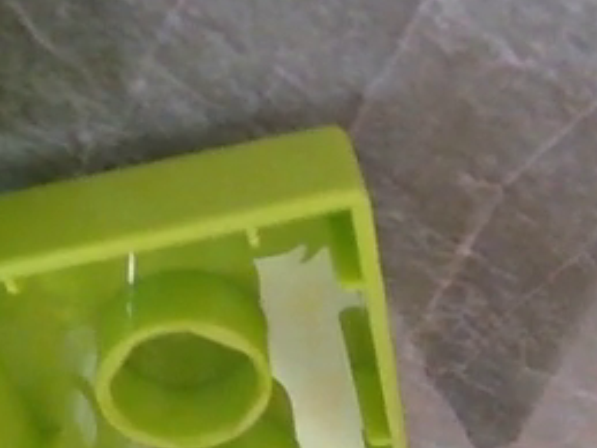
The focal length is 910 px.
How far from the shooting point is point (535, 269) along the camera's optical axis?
8.2 centimetres

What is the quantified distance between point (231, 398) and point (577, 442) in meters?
0.04

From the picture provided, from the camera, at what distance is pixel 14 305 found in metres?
0.07

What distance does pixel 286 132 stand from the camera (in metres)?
0.07

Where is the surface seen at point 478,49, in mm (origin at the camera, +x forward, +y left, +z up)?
(69, -14, 13)

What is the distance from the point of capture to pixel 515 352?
87mm

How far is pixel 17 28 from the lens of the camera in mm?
64

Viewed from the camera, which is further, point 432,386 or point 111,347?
point 432,386

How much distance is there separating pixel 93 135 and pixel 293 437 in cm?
3.0

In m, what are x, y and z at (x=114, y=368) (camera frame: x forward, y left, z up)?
(0.065, 0.013, -0.010)

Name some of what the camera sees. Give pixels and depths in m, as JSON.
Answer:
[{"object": "upside-down lime green lego", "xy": [231, 446], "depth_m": 0.073}]

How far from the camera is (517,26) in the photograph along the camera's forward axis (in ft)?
0.22

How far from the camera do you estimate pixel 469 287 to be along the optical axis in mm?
82

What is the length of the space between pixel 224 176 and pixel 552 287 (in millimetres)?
37

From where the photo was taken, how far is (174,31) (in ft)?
0.21

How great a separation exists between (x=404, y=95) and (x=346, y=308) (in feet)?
0.06

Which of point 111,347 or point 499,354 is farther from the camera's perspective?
point 499,354
